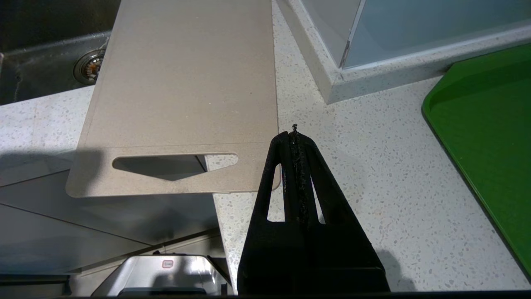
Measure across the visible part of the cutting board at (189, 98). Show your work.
True span ≈ 26.2 cm
Endpoints: (91, 98), (276, 98)
Span in the image = 276 - 91 = 185 px
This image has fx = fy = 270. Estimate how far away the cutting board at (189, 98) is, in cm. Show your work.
Distance = focal length * true span / span in the image = 270 * 26.2 / 185 = 38.2 cm
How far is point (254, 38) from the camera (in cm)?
42.0
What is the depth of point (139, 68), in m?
0.398
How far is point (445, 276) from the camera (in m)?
0.277
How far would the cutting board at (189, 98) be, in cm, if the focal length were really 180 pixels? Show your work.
Distance = focal length * true span / span in the image = 180 * 26.2 / 185 = 25.5 cm
